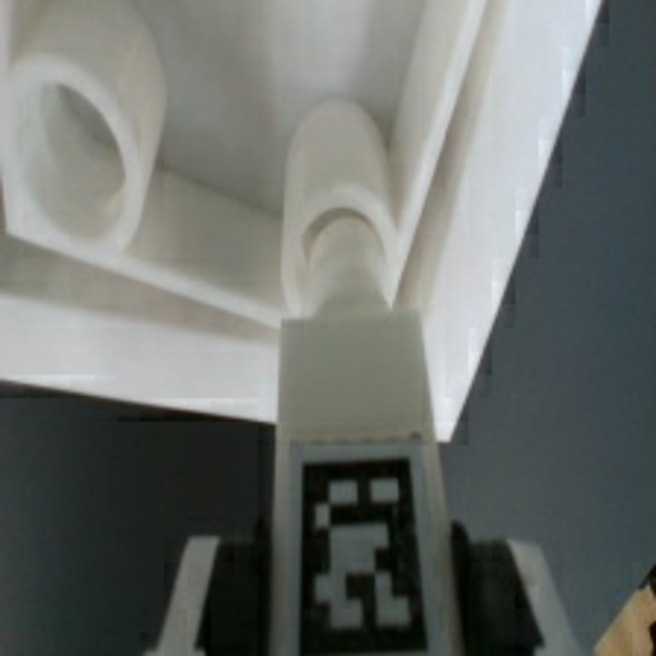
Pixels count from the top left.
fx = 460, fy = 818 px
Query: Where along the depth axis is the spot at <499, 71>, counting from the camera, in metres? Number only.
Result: 0.104
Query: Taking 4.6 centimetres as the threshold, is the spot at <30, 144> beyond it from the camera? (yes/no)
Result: yes
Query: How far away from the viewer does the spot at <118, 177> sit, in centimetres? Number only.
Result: 13.2
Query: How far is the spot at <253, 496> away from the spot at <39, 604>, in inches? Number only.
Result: 4.9
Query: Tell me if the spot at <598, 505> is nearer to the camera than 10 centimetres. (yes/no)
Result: no
